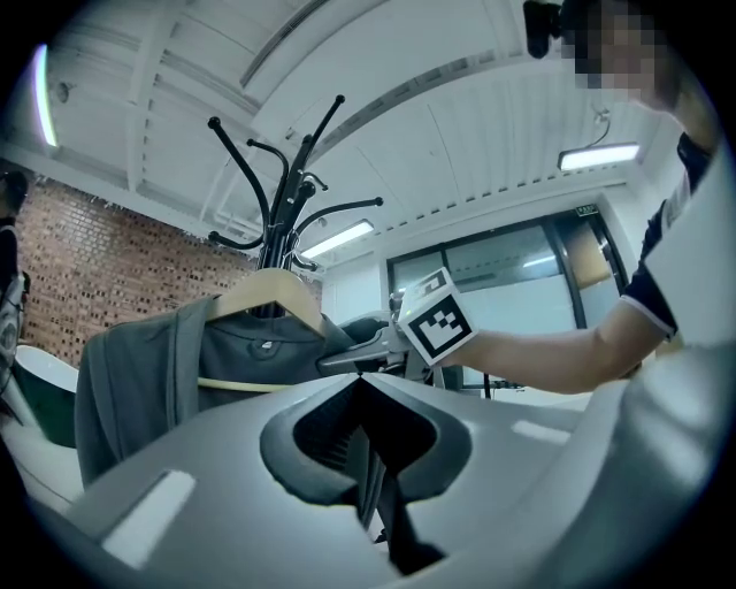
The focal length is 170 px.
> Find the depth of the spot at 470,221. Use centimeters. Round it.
about 202 cm
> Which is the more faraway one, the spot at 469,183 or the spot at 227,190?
the spot at 469,183
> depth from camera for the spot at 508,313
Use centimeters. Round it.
about 184 cm
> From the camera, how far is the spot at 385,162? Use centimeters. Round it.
about 153 cm
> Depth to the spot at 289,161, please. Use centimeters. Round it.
about 145 cm
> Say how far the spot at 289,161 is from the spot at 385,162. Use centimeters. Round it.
about 99 cm
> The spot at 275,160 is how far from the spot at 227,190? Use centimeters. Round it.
about 59 cm
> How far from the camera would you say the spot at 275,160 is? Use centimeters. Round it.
about 141 cm
